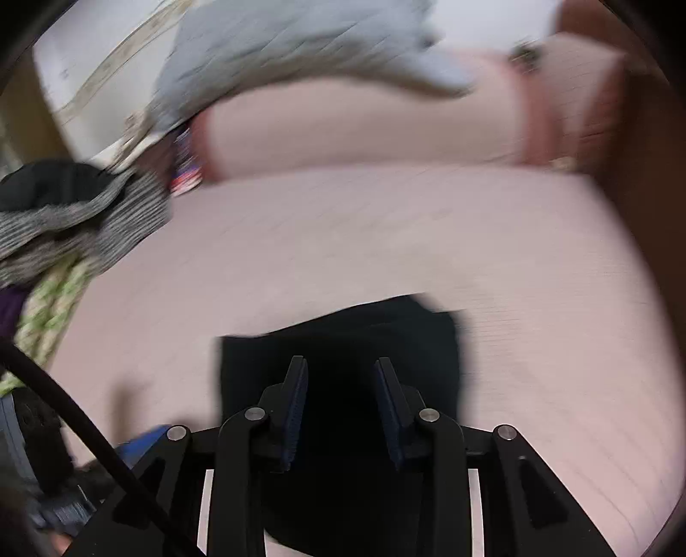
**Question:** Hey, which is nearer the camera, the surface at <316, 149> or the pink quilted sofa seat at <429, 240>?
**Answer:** The pink quilted sofa seat at <429, 240>.

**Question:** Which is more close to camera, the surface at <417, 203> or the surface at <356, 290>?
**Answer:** The surface at <356, 290>.

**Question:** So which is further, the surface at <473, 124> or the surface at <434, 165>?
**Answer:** The surface at <434, 165>.

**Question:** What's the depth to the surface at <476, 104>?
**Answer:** About 33 centimeters.

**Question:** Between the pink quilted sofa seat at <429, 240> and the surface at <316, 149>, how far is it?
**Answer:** About 29 centimeters.

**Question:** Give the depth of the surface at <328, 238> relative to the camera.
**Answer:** About 37 centimeters.

